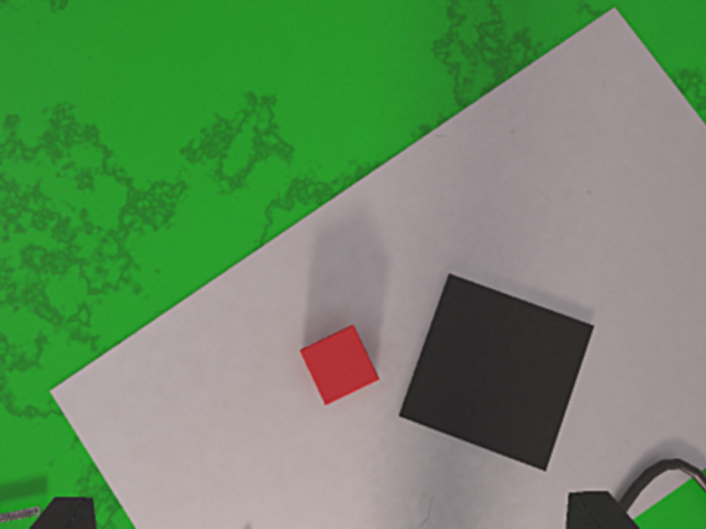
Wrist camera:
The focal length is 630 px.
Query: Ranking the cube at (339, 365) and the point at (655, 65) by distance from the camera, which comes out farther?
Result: the point at (655, 65)
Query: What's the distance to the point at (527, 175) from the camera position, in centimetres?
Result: 35.9 centimetres
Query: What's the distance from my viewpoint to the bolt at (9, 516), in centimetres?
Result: 32.7 centimetres
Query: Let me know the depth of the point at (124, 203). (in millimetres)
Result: 352 millimetres
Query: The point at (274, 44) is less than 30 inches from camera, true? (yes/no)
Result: yes
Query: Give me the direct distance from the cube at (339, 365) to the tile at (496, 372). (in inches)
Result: 3.5 inches
